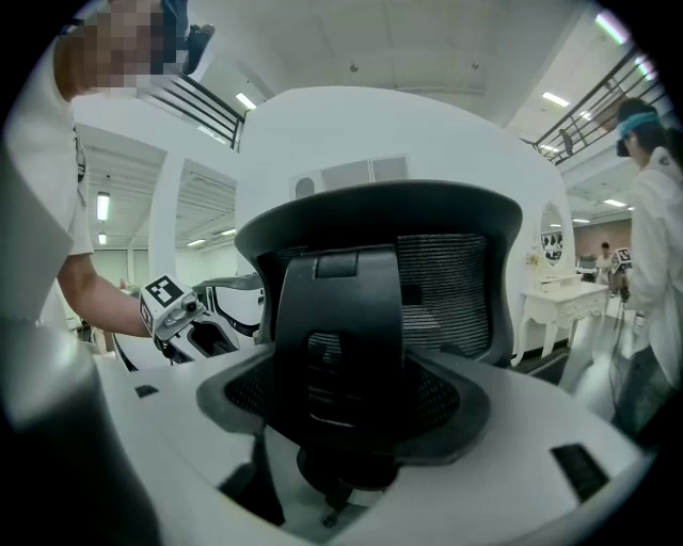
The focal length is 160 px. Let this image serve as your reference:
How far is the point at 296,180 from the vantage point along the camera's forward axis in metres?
1.284

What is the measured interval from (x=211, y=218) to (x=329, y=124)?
3.922 meters

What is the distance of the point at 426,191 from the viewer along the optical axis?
0.308 ft

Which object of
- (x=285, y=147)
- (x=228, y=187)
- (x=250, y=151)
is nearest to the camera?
(x=285, y=147)

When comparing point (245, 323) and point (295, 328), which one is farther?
point (245, 323)

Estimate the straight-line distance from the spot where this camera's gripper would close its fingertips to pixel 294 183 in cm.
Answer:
149.1

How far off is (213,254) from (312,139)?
598.9cm

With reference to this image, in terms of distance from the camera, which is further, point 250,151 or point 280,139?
point 250,151

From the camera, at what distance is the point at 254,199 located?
1.686 metres

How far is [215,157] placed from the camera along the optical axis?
1.465 meters

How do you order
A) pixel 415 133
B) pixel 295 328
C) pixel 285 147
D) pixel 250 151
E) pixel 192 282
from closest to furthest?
1. pixel 295 328
2. pixel 415 133
3. pixel 285 147
4. pixel 250 151
5. pixel 192 282

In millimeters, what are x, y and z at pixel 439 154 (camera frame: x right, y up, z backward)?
(803, 956, -1054)

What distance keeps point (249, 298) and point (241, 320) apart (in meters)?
0.194

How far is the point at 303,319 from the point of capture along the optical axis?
0.091 m

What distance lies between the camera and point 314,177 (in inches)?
48.90

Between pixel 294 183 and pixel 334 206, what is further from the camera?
pixel 294 183

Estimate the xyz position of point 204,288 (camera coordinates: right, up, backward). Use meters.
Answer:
(-1.176, -0.169, -1.119)

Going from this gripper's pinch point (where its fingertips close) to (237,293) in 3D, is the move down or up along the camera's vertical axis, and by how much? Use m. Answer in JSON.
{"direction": "down", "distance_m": 0.149}

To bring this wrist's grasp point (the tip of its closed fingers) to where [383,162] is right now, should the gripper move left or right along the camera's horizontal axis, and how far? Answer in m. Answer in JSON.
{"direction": "right", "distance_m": 0.332}

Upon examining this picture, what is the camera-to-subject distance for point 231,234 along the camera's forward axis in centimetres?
417.9

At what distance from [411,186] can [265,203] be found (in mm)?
1890

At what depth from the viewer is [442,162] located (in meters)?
1.050

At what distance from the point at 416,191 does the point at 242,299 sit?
4.634 feet

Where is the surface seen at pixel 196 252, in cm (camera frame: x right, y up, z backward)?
(-579.8, 65.7, -510.4)

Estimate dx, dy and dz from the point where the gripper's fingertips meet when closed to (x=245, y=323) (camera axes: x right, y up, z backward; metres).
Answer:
(-0.778, -0.394, -1.050)

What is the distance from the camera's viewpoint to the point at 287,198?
1483 millimetres

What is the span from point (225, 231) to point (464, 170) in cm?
546.5
